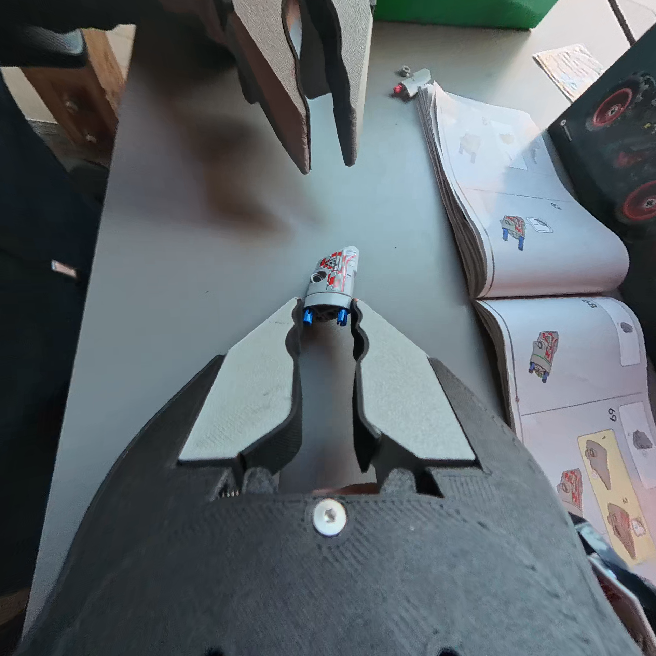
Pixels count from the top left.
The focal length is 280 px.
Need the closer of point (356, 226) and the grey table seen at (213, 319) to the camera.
the grey table seen at (213, 319)

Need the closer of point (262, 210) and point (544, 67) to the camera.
point (262, 210)

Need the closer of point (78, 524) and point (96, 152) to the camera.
point (78, 524)

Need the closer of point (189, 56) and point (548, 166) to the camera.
point (189, 56)

